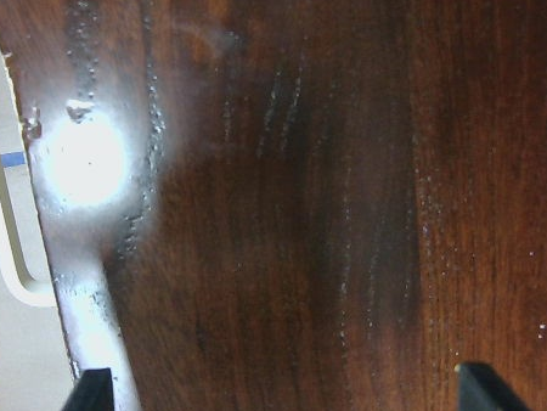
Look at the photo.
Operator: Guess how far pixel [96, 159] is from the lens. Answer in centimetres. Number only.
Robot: 20.8
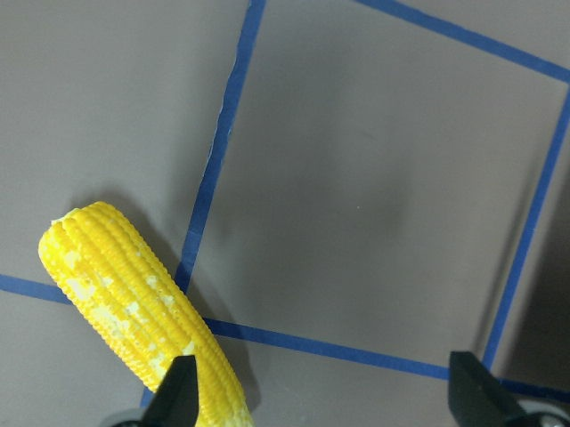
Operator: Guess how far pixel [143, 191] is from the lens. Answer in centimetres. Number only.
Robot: 25.9
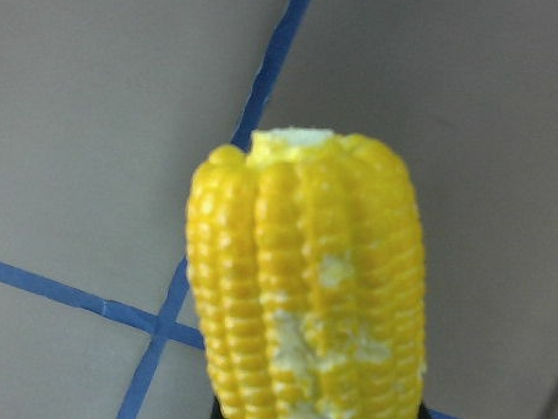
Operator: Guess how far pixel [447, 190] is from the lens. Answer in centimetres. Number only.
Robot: 32.6
